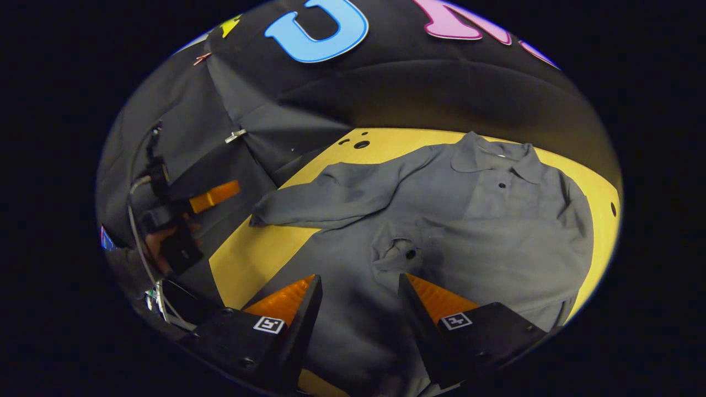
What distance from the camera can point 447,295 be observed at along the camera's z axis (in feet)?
0.29

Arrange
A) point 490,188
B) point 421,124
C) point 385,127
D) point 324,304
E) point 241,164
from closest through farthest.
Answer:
point 324,304 → point 490,188 → point 421,124 → point 385,127 → point 241,164

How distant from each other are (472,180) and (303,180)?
0.45 meters

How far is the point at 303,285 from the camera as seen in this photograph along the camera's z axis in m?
0.12

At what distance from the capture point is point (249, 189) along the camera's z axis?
826 millimetres

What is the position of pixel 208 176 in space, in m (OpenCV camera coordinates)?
(-0.750, -0.154, 0.669)

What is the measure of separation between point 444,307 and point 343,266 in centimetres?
17.9

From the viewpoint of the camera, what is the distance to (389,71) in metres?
0.32

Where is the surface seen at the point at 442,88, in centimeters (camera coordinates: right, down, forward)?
(20.8, -30.8, 29.4)

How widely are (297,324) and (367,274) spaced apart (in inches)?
6.24

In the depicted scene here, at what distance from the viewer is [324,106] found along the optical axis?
1.604 ft

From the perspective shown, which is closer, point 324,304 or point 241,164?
point 324,304

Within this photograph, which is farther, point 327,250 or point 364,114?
point 364,114

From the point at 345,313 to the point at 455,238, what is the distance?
0.584 ft

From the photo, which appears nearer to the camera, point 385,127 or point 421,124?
point 421,124

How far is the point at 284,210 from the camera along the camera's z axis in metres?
0.39

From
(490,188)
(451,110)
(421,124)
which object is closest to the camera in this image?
(490,188)

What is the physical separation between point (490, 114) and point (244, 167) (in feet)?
3.39

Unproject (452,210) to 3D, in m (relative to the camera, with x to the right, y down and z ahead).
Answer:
(0.157, 0.013, 0.253)

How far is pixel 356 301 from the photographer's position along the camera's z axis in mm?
189

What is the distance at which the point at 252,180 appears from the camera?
826mm

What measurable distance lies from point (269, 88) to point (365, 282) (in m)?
0.68

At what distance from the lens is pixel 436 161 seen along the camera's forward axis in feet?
1.18
